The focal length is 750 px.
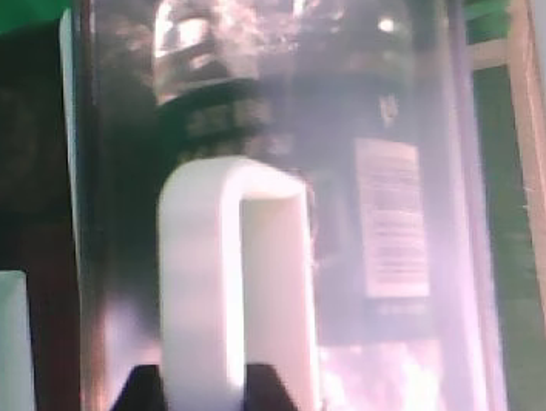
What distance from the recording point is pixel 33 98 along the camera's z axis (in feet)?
1.155

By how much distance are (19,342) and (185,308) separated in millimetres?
238

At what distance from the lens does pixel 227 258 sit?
0.103 meters

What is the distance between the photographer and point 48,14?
0.534 metres

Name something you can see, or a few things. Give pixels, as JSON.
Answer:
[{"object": "pulled-out drawer", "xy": [256, 78]}, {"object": "water bottle", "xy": [279, 141]}]

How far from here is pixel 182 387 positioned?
101 mm

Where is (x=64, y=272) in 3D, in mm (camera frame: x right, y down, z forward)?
(-92, 30, 327)

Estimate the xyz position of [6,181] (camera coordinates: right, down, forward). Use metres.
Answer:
(-0.125, -0.011, 0.346)

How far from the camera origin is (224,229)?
0.104 m

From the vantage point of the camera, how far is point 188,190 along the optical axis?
0.106 metres

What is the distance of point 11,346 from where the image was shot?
0.309 m

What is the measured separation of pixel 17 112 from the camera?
0.353 metres
